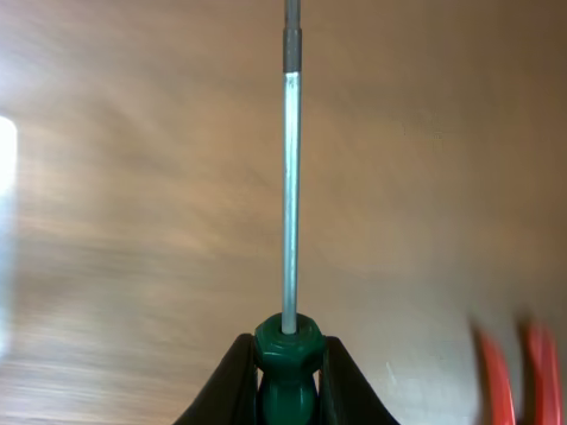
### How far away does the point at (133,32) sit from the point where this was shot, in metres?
0.232 m

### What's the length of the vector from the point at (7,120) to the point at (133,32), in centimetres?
9.3 cm

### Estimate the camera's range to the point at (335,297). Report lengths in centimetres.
25.3 cm

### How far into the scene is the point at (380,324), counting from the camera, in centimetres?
25.7 cm

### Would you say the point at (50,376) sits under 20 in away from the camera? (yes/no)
yes

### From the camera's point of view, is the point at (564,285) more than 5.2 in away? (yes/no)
yes

